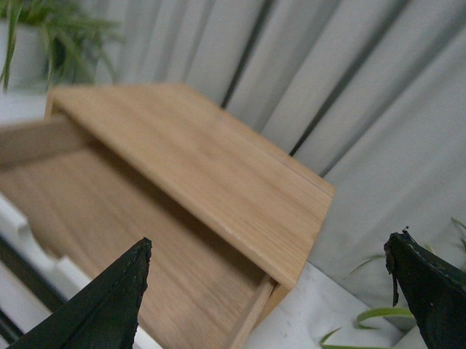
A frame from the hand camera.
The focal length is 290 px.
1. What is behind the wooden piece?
A pale grey curtain hangs behind the wooden piece.
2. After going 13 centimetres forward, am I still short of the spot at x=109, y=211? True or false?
true
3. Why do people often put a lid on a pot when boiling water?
A lid keeps the heat in, so the water boils sooner.
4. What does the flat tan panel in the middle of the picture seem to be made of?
It seems to be made of wood.
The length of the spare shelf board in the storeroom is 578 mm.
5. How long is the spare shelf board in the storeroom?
The spare shelf board is 578 mm long.
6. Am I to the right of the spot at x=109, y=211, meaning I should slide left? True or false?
true
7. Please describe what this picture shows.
A light wooden box-like piece with an open space under its flat top stands in front of a pale grey curtain, with green leaves at the sides and dark gripper fingers at the bottom.
